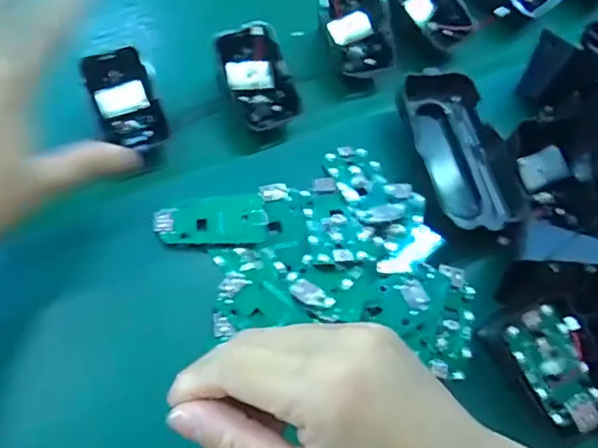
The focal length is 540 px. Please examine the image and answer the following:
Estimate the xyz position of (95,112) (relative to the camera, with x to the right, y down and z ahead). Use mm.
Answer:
(-128, -70, 324)

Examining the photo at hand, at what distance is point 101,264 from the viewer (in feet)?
1.149

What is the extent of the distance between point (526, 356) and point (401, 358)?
0.129 metres

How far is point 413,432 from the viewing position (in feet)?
0.584

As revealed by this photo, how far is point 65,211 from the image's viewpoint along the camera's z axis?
1.135 ft

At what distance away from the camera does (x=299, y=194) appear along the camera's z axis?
0.337 metres

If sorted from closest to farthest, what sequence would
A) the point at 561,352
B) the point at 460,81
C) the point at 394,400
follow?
1. the point at 394,400
2. the point at 561,352
3. the point at 460,81

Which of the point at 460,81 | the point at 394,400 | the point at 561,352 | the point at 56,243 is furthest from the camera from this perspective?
the point at 460,81

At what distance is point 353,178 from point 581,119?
138mm

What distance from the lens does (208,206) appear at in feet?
1.042

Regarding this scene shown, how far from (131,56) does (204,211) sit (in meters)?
0.112

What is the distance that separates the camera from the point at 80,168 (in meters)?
0.265

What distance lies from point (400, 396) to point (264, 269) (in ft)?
0.454

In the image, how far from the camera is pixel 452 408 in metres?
0.208

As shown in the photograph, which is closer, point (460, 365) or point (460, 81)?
point (460, 365)

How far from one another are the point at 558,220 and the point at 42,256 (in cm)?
32.7

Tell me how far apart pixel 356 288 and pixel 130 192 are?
0.564 ft

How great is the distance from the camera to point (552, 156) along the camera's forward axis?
0.361 meters

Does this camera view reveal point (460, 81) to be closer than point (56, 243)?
No

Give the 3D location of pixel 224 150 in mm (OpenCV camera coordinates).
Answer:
(-54, -52, 381)

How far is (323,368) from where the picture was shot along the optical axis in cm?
17.4

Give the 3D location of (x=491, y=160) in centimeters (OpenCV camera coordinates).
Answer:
(11.6, -3.9, 35.9)

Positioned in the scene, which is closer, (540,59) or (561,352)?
(561,352)
